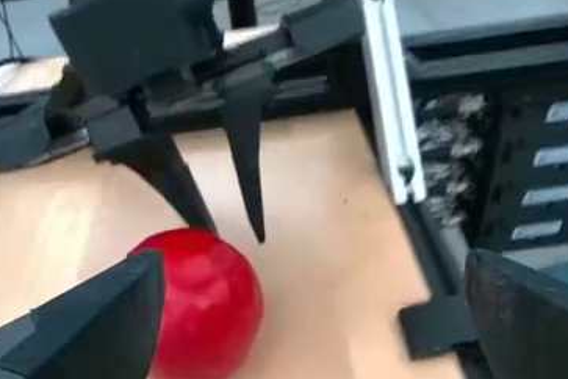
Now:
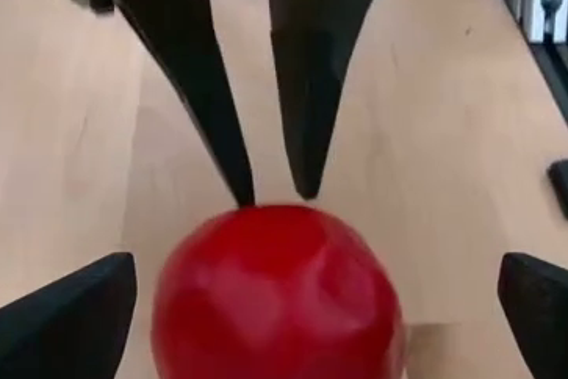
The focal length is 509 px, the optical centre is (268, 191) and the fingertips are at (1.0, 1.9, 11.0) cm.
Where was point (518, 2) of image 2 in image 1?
[385, 171]
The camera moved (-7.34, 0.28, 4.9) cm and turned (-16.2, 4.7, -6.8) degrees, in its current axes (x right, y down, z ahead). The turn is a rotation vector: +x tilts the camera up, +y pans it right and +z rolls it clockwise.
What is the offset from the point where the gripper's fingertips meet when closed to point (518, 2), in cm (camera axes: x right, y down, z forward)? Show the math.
Same point in image 1: (385, 171)
Lens distortion: small
Without the rotation = (385, 171) rotated by (16.2, -4.7, 6.8) degrees = (357, 35)
Shift in x = 357 − 518 = -161 px
Pixels from centre = 357 − 268 = 89 px
Depth = (focal length × move right − pixels from centre × move ahead) ÷ shift = (509 × (-7.34) − 89 × 4.9) ÷ (-161) = (-3736.06 − 436.1) ÷ (-161) = -4172.16 ÷ (-161) = 25.9 cm
Right of the camera ≈ 12.9 cm
Down from the camera ≈ -9.8 cm
Offset = (right, down, depth) − fingertips = (12.9, -9.8, 25.9) − (1.0, 1.9, 11.0) = (11.9, -11.7, 14.9) cm
Would the fingertips close on that exact spot? no
